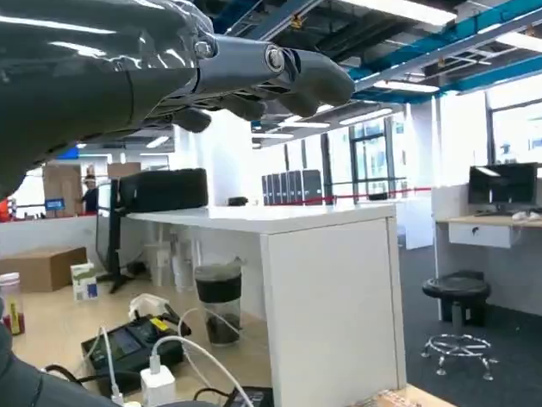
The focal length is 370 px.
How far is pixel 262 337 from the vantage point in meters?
0.71

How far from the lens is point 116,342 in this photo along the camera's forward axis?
0.62 meters

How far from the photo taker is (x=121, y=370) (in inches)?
20.64

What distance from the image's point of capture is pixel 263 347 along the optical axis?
0.67 m
